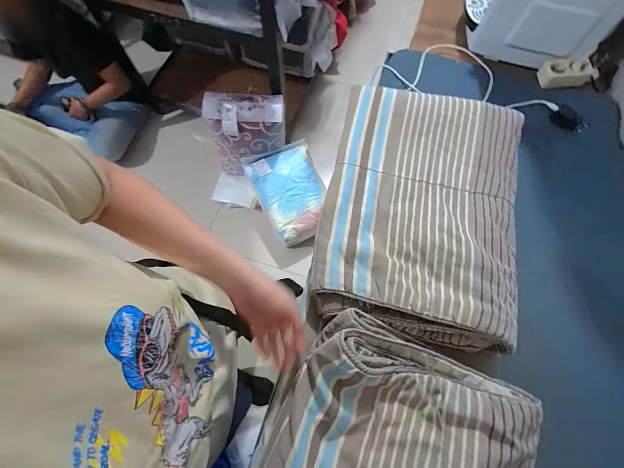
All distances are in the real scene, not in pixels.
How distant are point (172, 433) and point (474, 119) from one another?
0.711 m

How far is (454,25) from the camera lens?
37.15 inches

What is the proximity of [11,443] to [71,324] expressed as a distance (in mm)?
64

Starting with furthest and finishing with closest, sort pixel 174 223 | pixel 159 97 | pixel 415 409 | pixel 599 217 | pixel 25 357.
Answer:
pixel 159 97 > pixel 599 217 > pixel 415 409 > pixel 174 223 > pixel 25 357

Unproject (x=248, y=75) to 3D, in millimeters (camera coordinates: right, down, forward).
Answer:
(-361, -907, 1705)

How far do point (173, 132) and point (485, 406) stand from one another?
1937 millimetres

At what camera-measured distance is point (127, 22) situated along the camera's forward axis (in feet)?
5.108

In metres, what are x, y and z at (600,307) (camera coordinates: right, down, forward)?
(0.573, 0.146, 0.593)

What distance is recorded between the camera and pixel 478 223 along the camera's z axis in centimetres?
53.6

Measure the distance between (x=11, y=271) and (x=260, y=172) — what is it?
4.008 ft

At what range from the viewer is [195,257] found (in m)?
0.393

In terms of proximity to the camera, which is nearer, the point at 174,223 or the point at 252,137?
the point at 174,223

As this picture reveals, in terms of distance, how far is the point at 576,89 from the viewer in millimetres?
795

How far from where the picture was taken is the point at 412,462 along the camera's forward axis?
1.329 ft

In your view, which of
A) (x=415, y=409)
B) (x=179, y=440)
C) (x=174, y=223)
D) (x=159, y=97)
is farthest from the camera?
(x=159, y=97)

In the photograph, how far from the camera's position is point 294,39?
4.765 feet

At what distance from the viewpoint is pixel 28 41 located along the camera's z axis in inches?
48.98

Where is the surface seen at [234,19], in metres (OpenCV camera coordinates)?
(-0.270, -0.743, 1.035)

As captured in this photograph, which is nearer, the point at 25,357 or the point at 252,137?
the point at 25,357

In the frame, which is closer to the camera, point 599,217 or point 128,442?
point 128,442

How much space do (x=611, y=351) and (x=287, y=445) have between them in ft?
2.061

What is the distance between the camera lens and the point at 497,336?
441 mm

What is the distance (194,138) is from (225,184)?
51.0 cm
